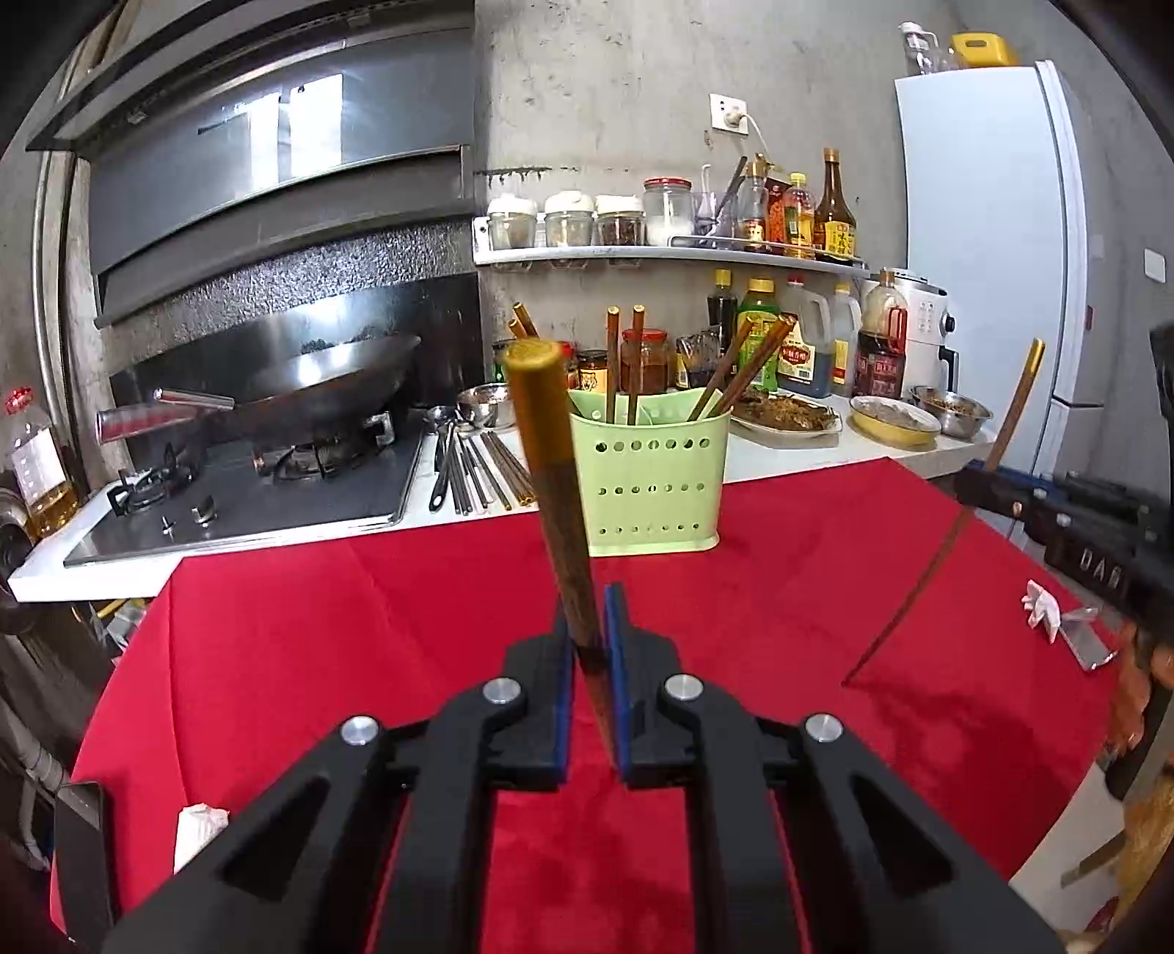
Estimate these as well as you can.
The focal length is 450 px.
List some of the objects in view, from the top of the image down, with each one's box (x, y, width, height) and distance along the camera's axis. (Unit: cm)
glass jar: [643, 177, 52, 69]; 66.4 cm
glass jar: [544, 190, 50, 57]; 64.0 cm
glass jar: [488, 194, 49, 57]; 62.7 cm
glass jar: [596, 195, 49, 51]; 66.2 cm
plastic oil bottle: [776, 274, 60, 124]; 84.8 cm
glass jar: [619, 328, 56, 67]; 81.1 cm
glass jar: [579, 349, 29, 45]; 82.3 cm
stainless steel bowl: [457, 384, 59, 46]; 70.7 cm
stainless steel bowl: [912, 386, 81, 54]; 65.0 cm
green plastic basket: [570, 389, 160, 167]; 38.9 cm
yellow bowl: [850, 397, 91, 51]; 66.2 cm
black gas stove: [64, 411, 360, 155]; 52.7 cm

